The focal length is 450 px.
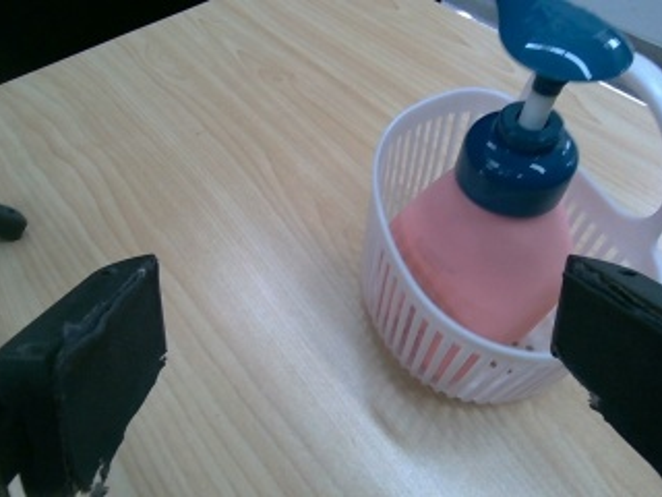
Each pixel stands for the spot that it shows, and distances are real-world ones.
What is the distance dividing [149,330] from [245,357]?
171 mm

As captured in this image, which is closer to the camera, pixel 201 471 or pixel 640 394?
pixel 640 394

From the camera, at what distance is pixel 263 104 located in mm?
374

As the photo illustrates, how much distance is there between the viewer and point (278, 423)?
8.96 inches

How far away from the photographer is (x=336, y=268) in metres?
0.280

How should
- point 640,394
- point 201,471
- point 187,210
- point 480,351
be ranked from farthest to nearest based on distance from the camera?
point 187,210 → point 201,471 → point 480,351 → point 640,394

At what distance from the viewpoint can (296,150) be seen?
1.117 feet

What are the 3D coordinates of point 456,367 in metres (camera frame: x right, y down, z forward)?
(0.051, 0.049, 0.185)

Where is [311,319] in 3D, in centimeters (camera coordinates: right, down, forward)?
(-1.1, 4.1, 26.0)

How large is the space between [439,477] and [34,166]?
0.350m

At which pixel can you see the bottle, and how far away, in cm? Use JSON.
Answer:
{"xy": [485, 257], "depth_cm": 16.5}

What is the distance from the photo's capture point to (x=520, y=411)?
0.230 meters

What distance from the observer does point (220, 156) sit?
1.112 ft

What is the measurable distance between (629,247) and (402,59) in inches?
11.41

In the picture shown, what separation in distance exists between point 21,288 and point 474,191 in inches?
10.83

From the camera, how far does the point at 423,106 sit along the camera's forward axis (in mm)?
224

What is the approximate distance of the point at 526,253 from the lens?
16.3cm

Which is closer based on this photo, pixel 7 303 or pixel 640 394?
pixel 640 394
